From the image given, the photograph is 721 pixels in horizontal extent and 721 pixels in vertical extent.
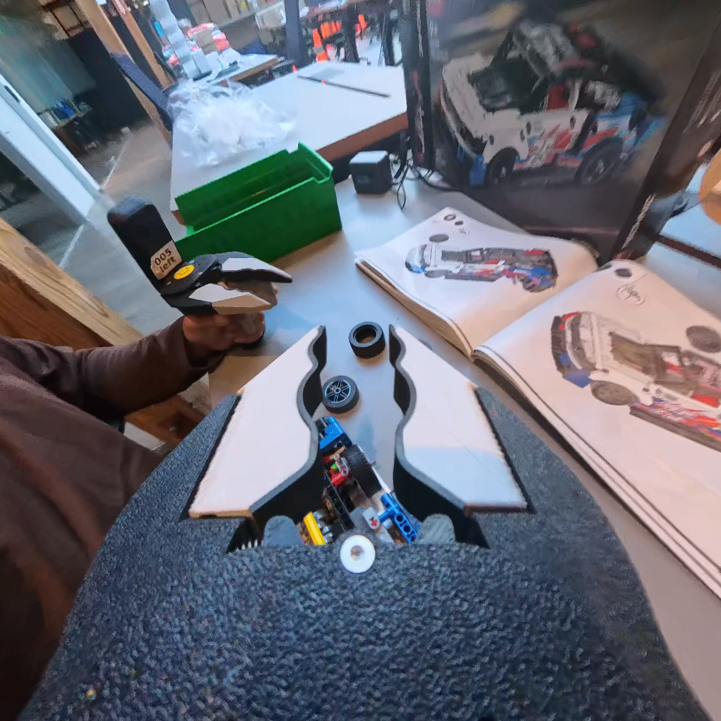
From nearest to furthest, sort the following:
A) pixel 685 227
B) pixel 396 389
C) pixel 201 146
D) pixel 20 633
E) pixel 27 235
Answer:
1. pixel 396 389
2. pixel 20 633
3. pixel 685 227
4. pixel 201 146
5. pixel 27 235

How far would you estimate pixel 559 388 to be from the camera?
26.8 centimetres

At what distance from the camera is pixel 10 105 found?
11.193 feet

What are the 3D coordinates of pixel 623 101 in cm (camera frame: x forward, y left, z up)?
(26.4, -23.0, 22.6)

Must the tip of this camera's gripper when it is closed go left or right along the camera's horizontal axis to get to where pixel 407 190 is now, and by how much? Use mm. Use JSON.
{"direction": "right", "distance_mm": 93}

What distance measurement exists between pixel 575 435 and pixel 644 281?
186mm

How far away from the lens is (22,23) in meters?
4.037

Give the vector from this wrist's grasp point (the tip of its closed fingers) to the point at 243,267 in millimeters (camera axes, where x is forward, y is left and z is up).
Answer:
(182, 129, 89)

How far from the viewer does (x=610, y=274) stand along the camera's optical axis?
1.033ft

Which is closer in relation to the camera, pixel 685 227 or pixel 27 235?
pixel 685 227

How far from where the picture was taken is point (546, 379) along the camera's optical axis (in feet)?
0.895

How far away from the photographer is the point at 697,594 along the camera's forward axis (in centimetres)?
19.2

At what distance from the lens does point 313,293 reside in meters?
0.477

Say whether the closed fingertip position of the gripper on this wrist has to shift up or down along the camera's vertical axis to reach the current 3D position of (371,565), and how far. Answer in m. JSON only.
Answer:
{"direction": "down", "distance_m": 0.049}

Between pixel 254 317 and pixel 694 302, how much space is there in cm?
48.5

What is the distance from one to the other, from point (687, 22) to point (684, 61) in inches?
0.85

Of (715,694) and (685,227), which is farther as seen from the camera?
(685,227)

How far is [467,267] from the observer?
392mm

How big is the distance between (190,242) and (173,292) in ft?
0.646

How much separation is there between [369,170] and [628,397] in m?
0.558

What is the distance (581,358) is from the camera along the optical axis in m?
0.278

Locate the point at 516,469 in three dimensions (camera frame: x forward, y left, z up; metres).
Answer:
(0.071, -0.037, -0.026)

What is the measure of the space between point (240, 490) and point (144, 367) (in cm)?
45.6

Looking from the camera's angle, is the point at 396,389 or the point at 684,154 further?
the point at 684,154

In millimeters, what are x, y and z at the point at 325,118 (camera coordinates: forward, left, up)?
(787, 91, 630)

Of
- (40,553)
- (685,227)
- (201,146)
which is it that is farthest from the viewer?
(201,146)

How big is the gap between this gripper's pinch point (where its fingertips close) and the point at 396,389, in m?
0.051
